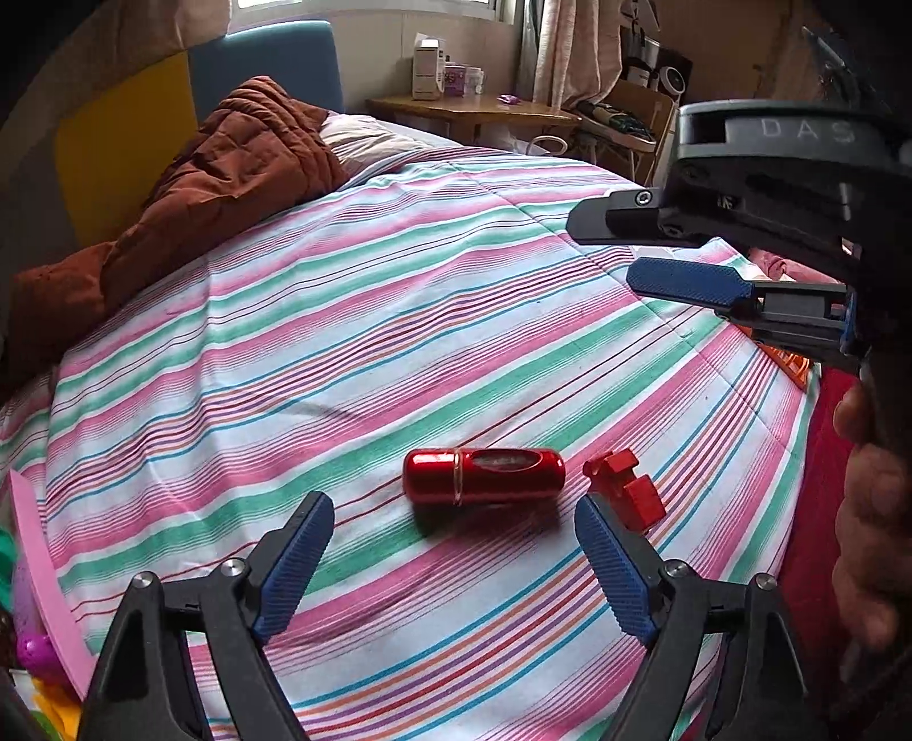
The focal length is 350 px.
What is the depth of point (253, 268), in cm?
26.0
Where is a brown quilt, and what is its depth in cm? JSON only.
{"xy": [257, 158], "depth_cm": 29.0}
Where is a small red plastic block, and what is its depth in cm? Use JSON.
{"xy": [634, 497], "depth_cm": 13.0}
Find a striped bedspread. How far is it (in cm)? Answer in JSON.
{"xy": [426, 304], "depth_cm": 23.8}
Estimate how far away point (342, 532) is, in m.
0.147
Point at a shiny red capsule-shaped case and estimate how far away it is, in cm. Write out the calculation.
Position in the image: (435, 474)
Edge pixels: (403, 476), (565, 476)
Apparent span = 565 − 403 = 162 px
Actual span ≈ 7.1 cm
Depth = focal length × actual span ÷ apparent span = 350 × 7.1 ÷ 162 = 15.3 cm
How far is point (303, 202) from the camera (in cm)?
34.4
